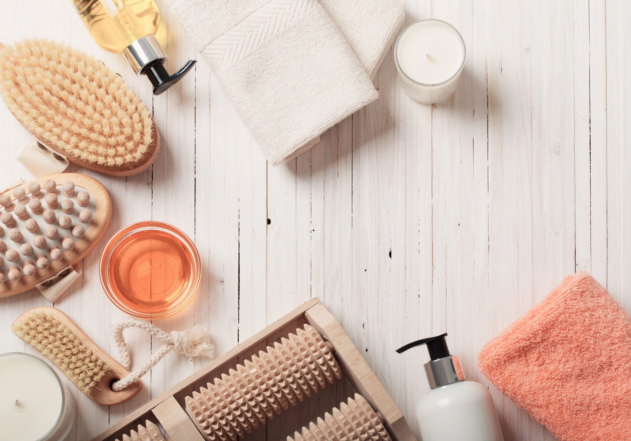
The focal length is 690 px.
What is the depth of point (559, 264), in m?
0.566
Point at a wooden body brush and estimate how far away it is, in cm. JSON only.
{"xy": [74, 354], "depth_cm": 54.6}
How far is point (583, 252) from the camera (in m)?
0.567
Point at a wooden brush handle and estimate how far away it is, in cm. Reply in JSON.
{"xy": [110, 376], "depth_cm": 55.3}
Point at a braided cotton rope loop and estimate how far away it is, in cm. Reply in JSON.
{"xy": [171, 342], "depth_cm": 54.4}
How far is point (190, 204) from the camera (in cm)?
57.5
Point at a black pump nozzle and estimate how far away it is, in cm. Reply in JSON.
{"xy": [432, 346], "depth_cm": 51.7}
